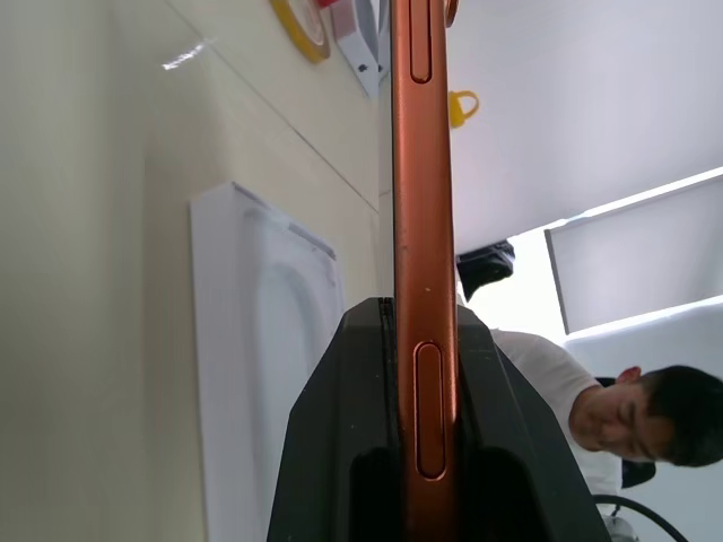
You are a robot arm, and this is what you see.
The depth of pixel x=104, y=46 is 16.0cm.
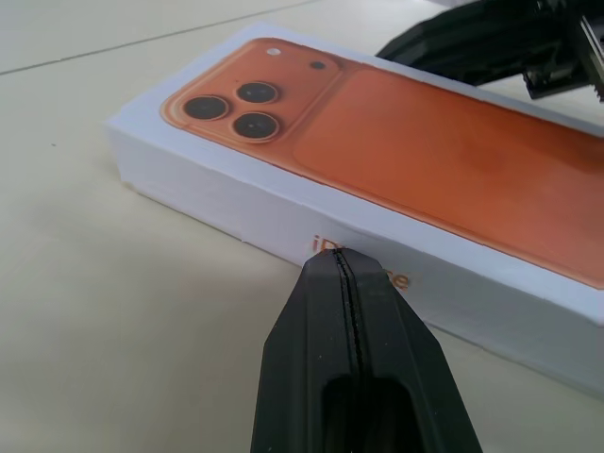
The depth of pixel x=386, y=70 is 14.5cm.
